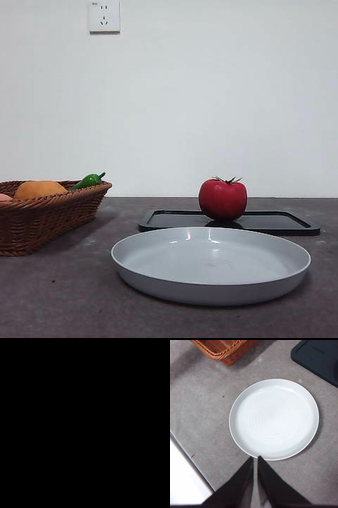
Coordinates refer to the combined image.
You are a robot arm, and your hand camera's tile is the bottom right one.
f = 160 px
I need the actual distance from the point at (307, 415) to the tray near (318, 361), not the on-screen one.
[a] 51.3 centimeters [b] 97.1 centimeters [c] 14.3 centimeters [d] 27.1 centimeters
c
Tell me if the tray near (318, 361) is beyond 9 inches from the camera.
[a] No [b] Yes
b
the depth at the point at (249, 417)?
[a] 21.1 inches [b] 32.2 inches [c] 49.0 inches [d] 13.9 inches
d
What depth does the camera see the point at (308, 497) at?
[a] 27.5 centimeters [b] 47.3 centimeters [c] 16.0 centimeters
a
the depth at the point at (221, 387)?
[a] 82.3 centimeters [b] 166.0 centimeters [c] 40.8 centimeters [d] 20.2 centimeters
c
